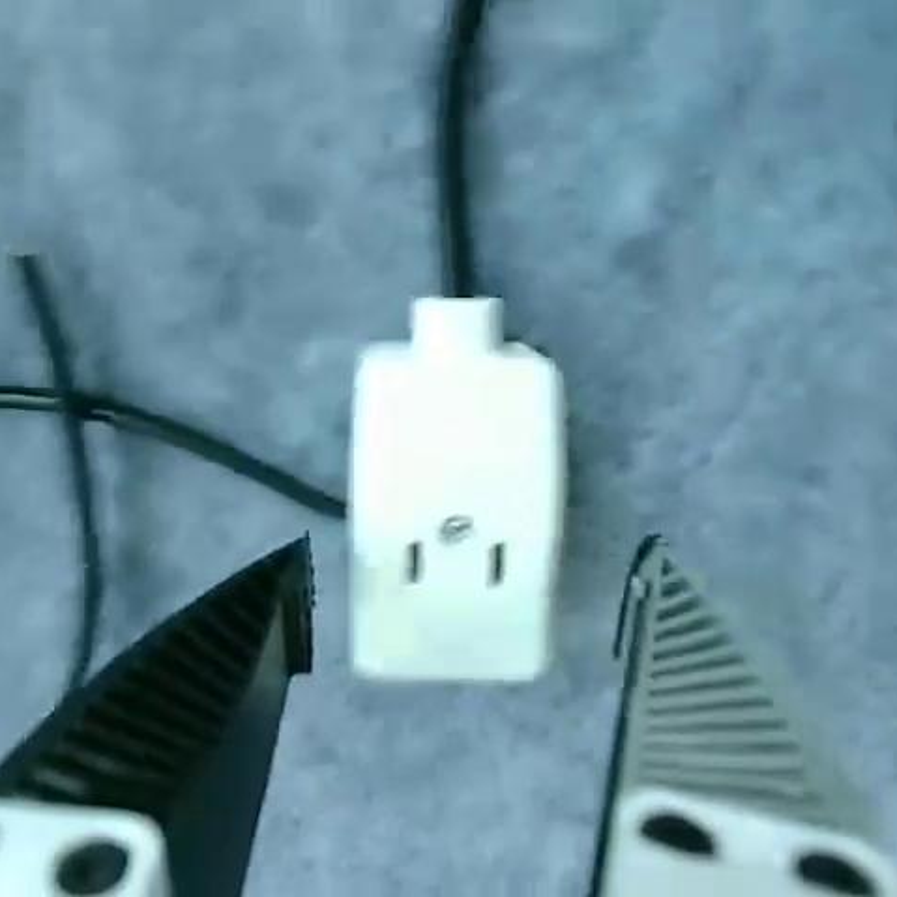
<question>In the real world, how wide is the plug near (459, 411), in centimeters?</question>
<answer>3.0</answer>
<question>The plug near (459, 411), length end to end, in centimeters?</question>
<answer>5.4</answer>
